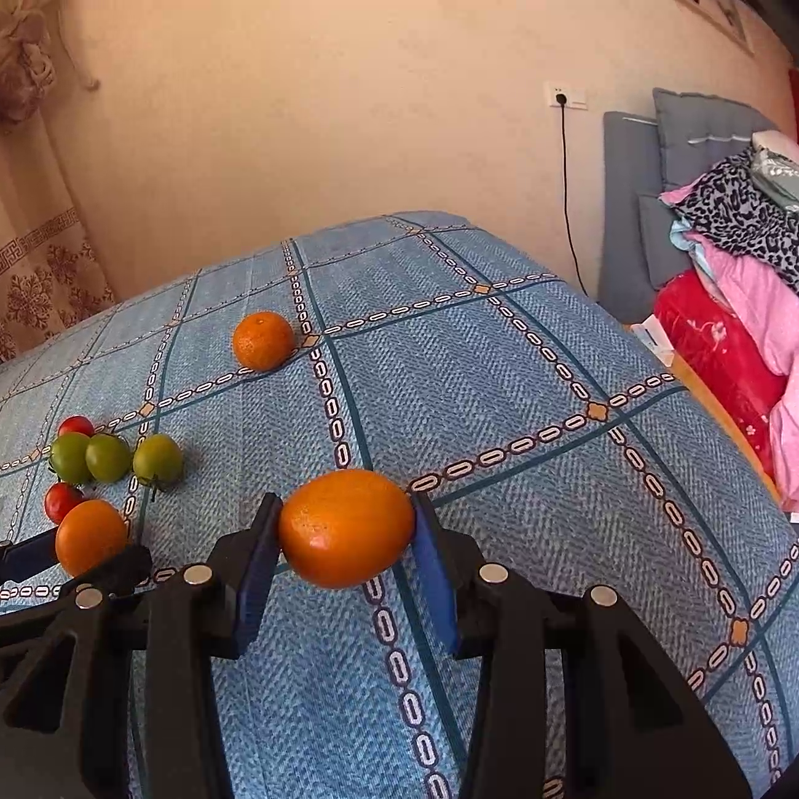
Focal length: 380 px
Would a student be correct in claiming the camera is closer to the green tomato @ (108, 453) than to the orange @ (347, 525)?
no

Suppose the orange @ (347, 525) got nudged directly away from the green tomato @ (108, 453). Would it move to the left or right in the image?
right

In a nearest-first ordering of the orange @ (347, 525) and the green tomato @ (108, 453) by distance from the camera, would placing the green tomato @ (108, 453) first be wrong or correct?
wrong

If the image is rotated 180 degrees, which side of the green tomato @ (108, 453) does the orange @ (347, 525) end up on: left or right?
left

